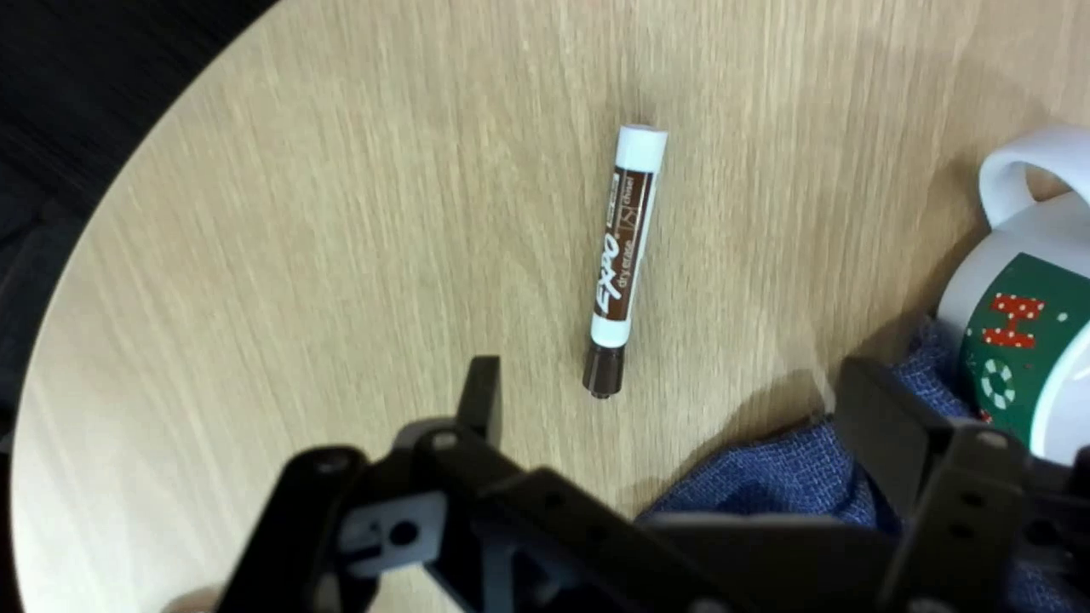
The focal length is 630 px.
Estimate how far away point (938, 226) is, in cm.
26.3
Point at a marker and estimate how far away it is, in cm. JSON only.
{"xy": [641, 141], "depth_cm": 23.4}
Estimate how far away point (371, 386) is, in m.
0.295
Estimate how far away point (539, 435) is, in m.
0.303
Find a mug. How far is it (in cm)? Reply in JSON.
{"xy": [1016, 296], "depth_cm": 21.4}
